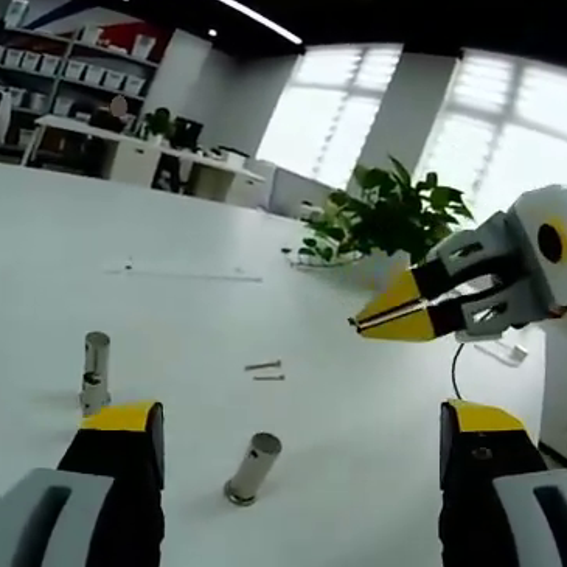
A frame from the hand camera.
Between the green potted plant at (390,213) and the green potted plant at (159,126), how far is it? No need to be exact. roughly 2878mm
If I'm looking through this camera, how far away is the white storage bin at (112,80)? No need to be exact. roughly 3759mm
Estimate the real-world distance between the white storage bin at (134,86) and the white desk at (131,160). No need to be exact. roughly 2609mm
